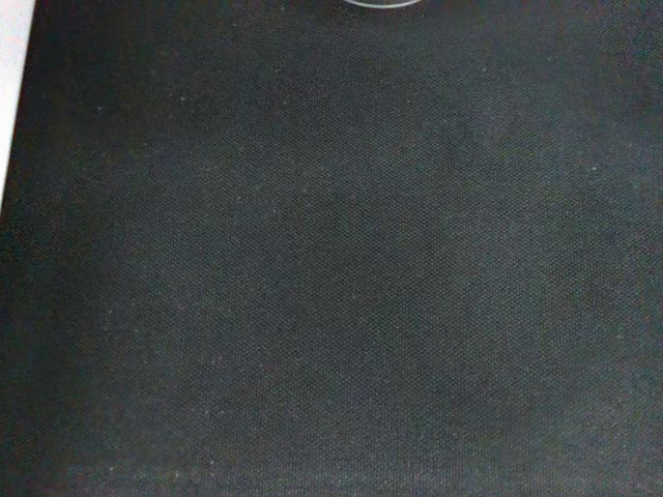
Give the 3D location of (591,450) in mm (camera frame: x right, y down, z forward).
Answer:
(59, 46, 146)

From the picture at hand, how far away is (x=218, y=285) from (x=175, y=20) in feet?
0.256

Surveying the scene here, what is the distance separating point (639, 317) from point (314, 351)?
0.079m

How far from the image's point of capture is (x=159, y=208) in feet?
0.534

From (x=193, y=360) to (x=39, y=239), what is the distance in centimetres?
5.0

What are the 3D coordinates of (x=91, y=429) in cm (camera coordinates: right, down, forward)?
(-5.6, 4.2, 14.7)

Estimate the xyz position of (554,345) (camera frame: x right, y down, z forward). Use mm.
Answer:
(53, 23, 153)

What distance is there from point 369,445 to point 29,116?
4.83 inches

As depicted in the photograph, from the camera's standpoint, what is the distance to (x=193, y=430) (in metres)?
0.147

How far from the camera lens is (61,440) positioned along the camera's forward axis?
5.78 inches

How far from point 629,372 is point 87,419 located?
0.127 m

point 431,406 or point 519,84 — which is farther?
point 519,84

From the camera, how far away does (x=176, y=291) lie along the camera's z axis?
157mm

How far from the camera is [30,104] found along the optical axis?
0.561 feet

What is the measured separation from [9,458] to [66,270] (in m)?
0.045

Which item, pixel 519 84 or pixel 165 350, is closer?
pixel 165 350

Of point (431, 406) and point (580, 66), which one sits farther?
point (580, 66)

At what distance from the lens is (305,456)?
0.478 ft

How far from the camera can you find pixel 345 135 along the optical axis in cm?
16.9

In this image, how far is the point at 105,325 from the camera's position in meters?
0.154

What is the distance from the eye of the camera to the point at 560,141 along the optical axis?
168 mm
